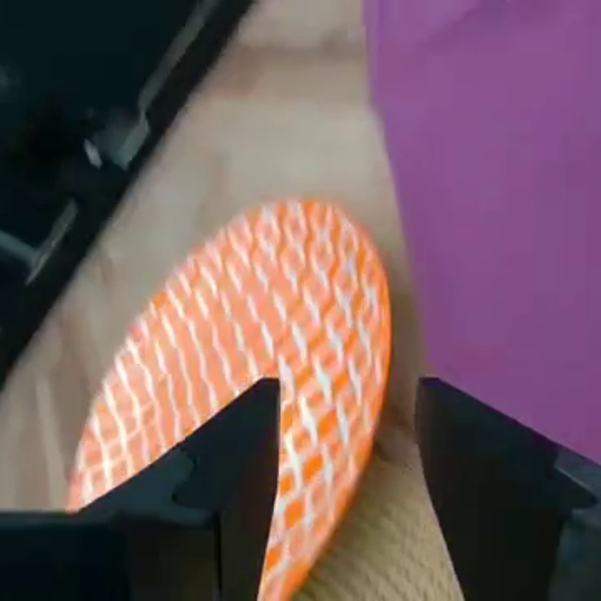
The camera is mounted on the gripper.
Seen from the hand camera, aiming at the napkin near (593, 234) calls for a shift up.
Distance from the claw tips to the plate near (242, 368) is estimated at 15.7 centimetres.
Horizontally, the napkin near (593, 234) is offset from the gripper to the right.
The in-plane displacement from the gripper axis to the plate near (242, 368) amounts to 3.5 centimetres to the left and 6.6 centimetres down.
